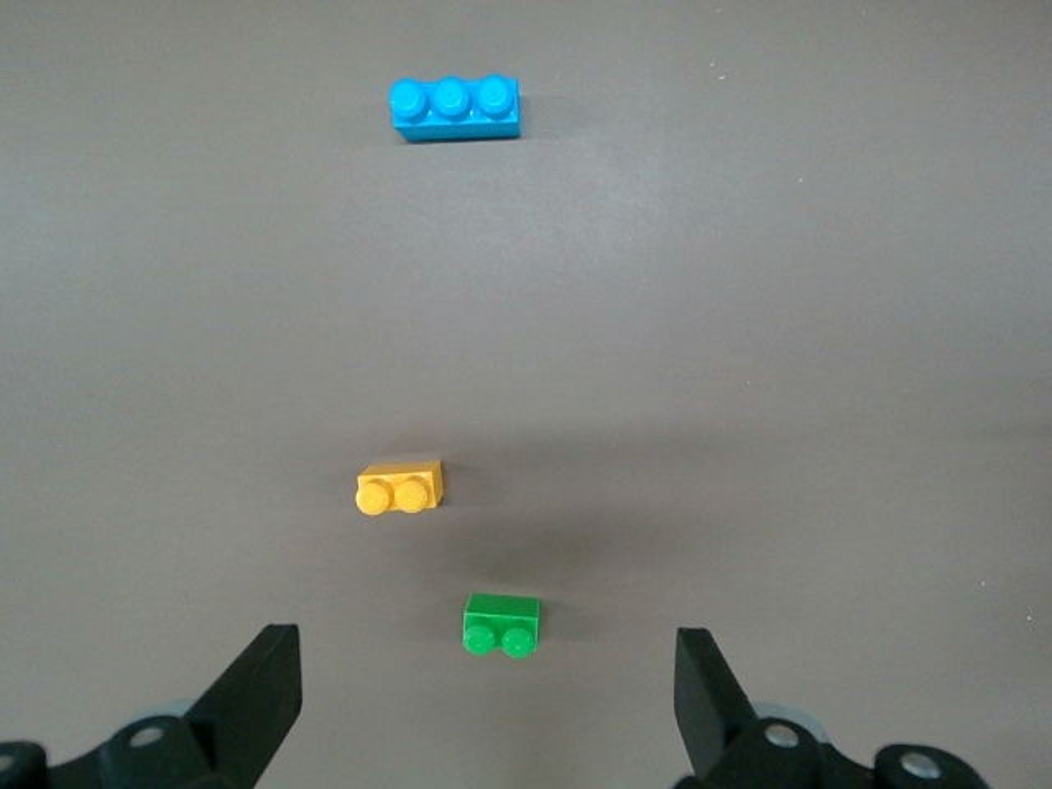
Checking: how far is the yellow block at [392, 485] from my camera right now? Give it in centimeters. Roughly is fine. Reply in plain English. 52 centimeters or so.
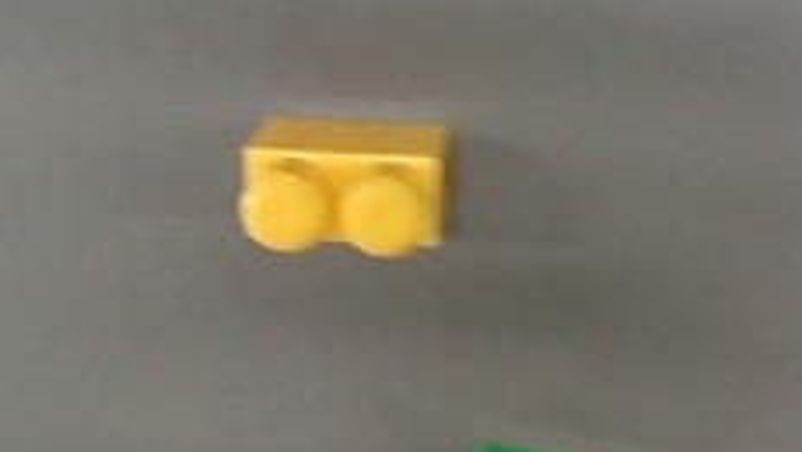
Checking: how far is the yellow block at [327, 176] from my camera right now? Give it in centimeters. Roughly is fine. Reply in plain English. 44 centimeters or so.
